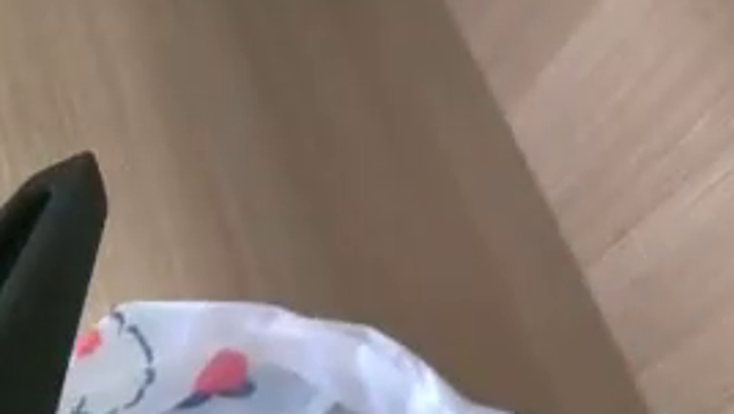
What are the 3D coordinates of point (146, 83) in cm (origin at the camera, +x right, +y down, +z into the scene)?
(-10.3, -5.8, 42.0)

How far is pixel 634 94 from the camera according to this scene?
17.13 inches

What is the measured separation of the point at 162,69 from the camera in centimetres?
42.8

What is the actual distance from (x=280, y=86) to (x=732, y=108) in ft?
0.705

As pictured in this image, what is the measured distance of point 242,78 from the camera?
44.8 centimetres

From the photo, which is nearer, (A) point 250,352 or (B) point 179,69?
(A) point 250,352

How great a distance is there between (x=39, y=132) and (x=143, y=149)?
4.4 centimetres

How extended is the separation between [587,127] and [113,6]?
0.244 m

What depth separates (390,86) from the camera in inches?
19.27

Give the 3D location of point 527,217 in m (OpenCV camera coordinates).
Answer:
(0.085, 0.006, 0.478)

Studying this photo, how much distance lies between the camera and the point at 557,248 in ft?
1.556

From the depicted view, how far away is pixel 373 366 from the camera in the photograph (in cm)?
29.7

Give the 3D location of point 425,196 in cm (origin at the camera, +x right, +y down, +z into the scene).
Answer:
(2.9, -0.6, 45.6)

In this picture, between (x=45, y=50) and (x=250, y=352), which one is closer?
(x=250, y=352)

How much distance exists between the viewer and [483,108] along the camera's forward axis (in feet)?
1.676

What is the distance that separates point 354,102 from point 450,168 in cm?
6.1

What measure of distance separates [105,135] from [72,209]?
298 mm

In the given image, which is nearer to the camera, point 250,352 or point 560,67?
point 250,352

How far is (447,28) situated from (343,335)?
0.289 metres

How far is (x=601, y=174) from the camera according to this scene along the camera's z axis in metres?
0.455

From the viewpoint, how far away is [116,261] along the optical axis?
1.191 ft
